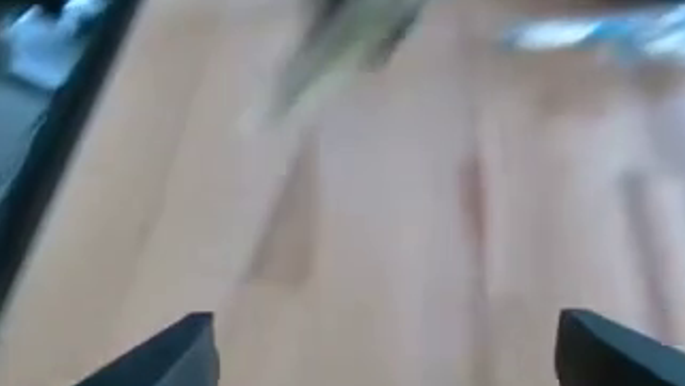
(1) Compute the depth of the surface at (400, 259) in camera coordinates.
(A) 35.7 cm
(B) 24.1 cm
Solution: (A) 35.7 cm
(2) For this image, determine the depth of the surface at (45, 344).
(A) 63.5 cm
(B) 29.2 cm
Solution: (B) 29.2 cm
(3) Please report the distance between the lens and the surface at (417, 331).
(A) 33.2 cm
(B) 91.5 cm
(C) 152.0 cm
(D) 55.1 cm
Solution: (A) 33.2 cm
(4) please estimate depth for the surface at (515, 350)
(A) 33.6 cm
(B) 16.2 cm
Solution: (A) 33.6 cm
